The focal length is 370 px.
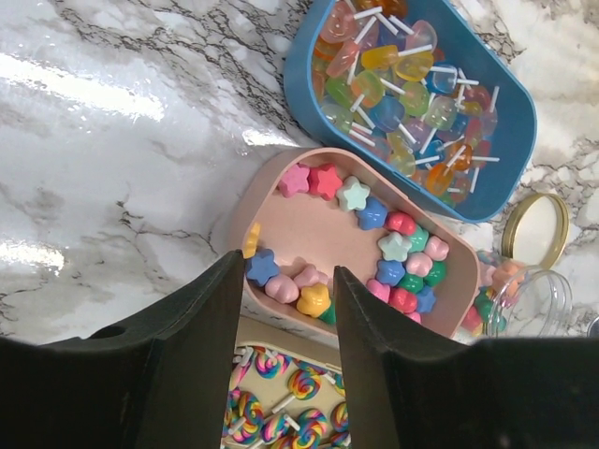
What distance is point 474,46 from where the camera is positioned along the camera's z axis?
0.760 ft

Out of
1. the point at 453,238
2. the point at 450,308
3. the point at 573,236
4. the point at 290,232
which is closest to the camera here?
the point at 290,232

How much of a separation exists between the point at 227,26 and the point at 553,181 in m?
0.337

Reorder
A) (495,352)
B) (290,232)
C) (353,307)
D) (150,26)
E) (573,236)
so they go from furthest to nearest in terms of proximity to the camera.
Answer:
(573,236) → (290,232) → (150,26) → (353,307) → (495,352)

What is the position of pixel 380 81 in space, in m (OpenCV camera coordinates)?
(0.049, -0.092, 0.229)

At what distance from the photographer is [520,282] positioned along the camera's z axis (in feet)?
0.977

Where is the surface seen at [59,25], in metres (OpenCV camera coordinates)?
(-0.116, -0.097, 0.174)

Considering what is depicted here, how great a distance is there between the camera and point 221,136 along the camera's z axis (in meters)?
0.217

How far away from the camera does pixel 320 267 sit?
259 millimetres

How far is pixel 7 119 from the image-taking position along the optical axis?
17.4 centimetres

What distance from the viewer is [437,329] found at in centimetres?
29.0

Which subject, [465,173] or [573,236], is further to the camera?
[573,236]

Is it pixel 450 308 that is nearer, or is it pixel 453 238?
pixel 453 238

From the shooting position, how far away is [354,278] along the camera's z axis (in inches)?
5.18

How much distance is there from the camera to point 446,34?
232mm

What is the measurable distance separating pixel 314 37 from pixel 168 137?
0.312 ft

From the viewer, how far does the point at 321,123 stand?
20.0 cm

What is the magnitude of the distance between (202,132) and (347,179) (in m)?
0.097

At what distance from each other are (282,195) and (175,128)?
74 mm

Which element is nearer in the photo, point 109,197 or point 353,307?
point 353,307

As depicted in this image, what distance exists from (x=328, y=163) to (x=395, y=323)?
0.506 ft

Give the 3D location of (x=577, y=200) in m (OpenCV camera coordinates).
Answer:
(0.293, -0.030, 0.385)

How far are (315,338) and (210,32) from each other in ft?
0.704
